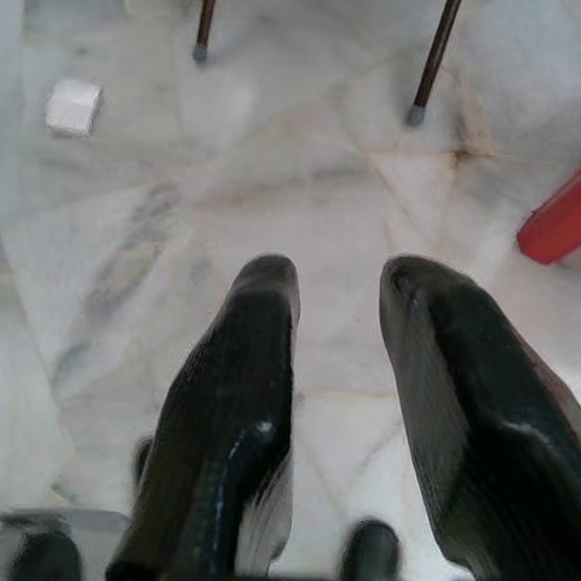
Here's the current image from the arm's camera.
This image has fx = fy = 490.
Relative to the camera, the scrap sits at a depth of 0.91m.
For the scrap, the width is 0.10m.
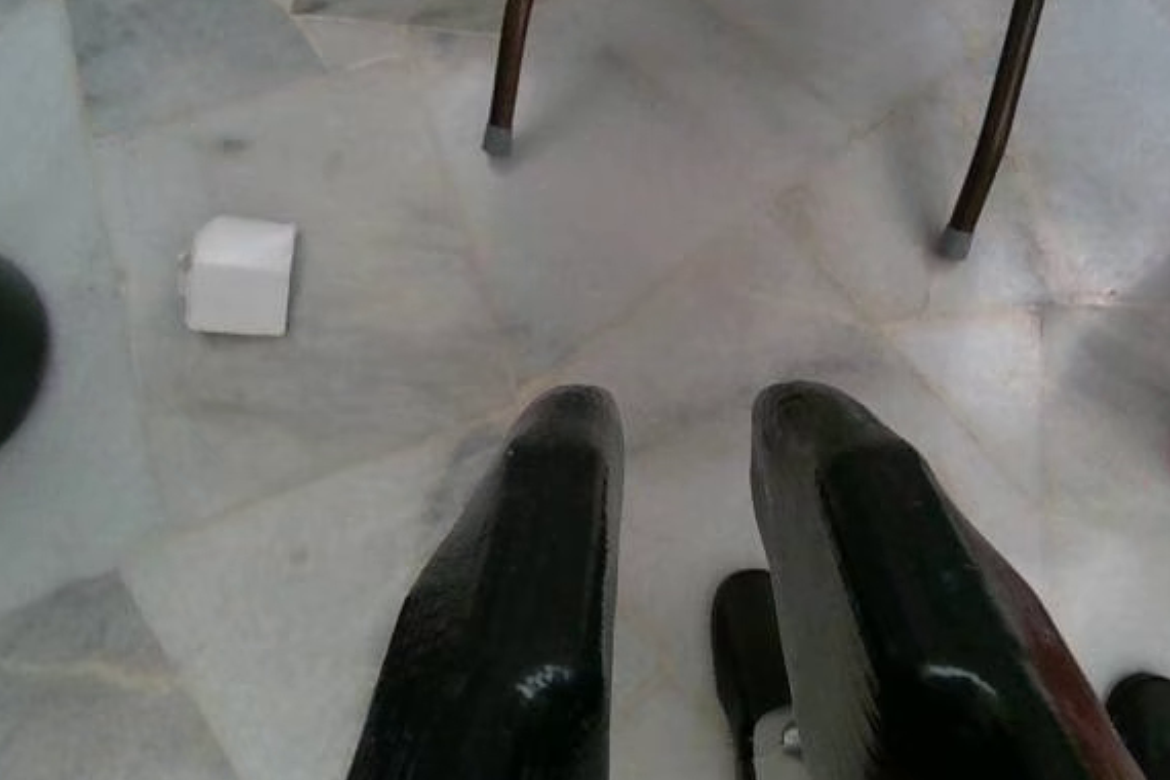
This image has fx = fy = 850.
Relative to the camera, the small white box sits at a depth of 0.73m.
For the small white box, the width is 0.10m.
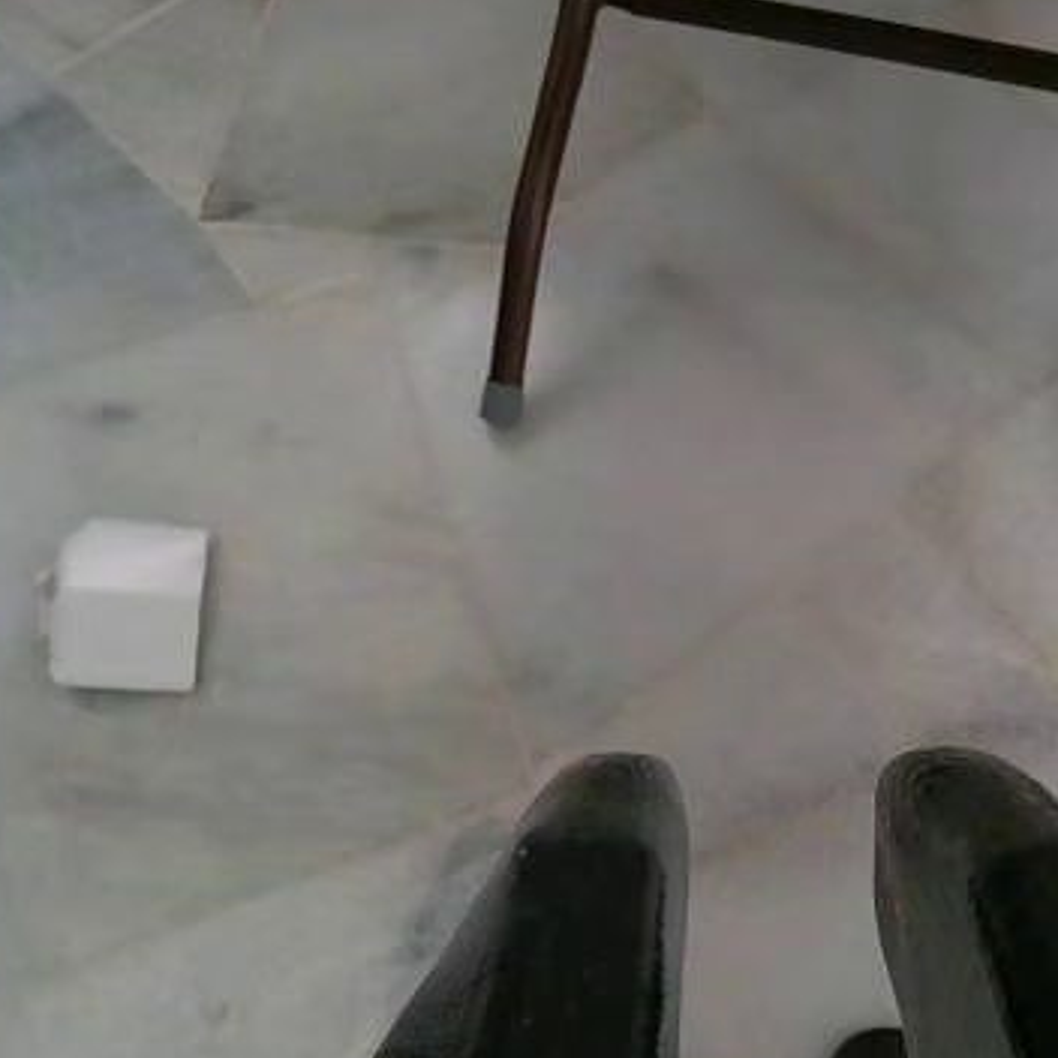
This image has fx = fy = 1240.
Relative to the camera, the small white block sits at a depth of 0.73m.
For the small white block, the width is 0.10m.
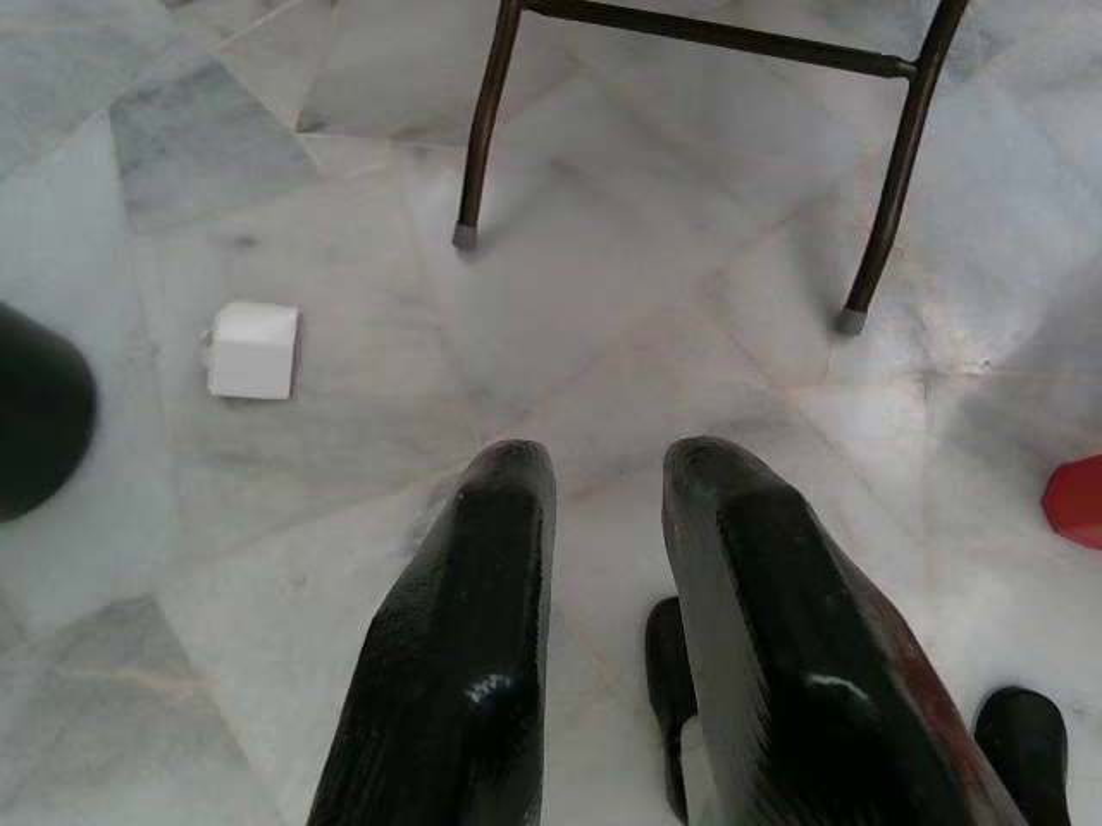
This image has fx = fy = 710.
Relative to the camera, the small white box sits at a depth of 0.75m.
